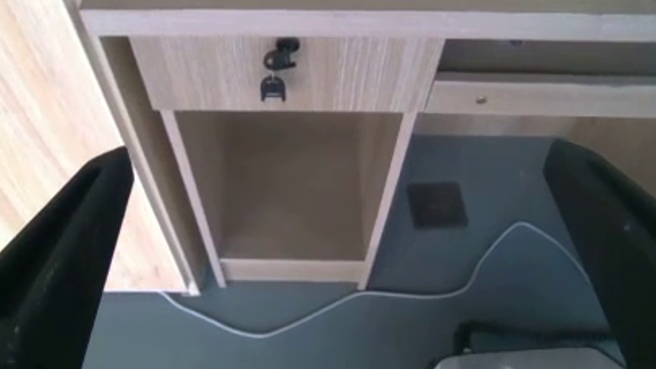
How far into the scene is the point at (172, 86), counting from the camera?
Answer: 52.0 centimetres
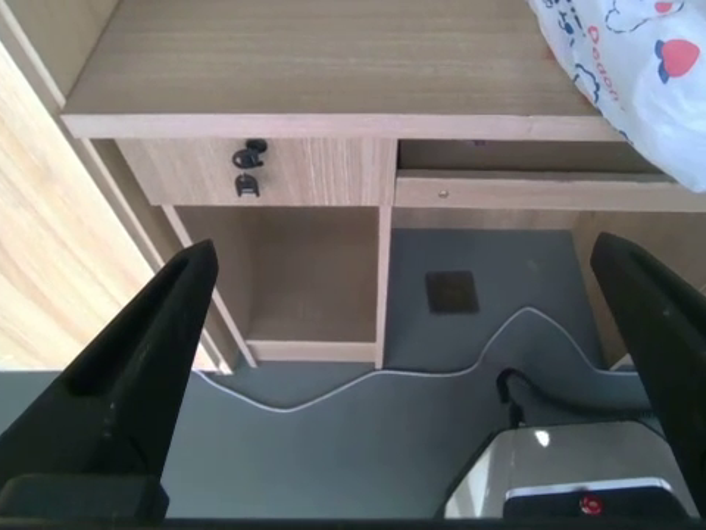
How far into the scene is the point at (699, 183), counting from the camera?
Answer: 38.6 centimetres
